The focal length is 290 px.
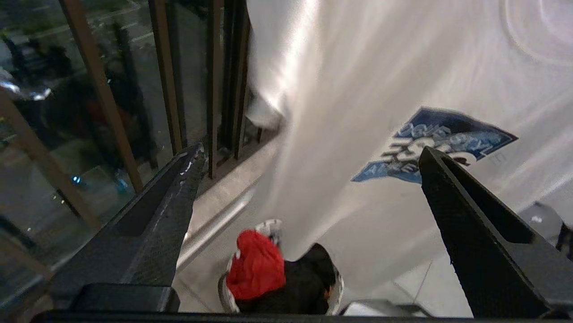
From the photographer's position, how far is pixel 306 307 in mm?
877

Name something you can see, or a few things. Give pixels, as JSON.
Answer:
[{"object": "laundry basket", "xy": [333, 294]}]
